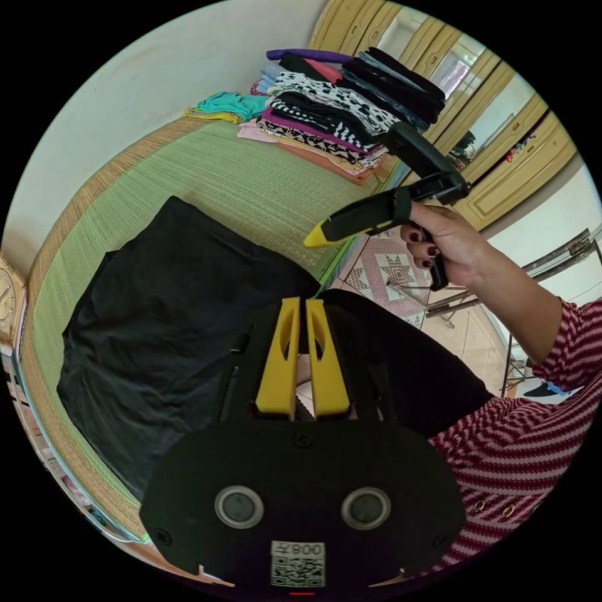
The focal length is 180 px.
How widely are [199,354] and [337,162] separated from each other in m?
0.866

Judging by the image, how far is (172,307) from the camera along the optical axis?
375mm

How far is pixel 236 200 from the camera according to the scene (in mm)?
535

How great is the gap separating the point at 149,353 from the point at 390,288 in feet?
6.081

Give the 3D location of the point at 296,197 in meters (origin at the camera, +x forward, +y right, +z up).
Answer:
(0.587, -0.024, 0.414)

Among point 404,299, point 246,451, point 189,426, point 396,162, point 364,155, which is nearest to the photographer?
point 246,451

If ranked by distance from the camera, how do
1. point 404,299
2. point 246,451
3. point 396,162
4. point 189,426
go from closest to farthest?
point 246,451
point 189,426
point 396,162
point 404,299

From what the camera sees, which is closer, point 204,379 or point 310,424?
point 310,424

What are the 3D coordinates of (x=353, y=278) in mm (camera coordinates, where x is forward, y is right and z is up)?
(1564, 461, 261)

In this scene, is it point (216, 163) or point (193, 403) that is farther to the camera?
point (216, 163)

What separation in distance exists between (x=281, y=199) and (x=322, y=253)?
0.269 m

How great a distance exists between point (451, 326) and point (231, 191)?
2.540 metres

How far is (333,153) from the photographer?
1.823 feet

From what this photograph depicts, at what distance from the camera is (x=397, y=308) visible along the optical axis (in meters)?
1.634

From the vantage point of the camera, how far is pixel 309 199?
596 mm

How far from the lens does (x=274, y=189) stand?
580mm

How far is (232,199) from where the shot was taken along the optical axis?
532mm

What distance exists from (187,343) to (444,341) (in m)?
2.467

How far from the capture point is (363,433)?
0.048 m

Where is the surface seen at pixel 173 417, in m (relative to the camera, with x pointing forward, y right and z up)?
(0.287, -0.299, -0.254)

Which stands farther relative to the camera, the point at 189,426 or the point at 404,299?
the point at 404,299

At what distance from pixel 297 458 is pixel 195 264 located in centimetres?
49.0

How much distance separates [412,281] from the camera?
175.6 centimetres
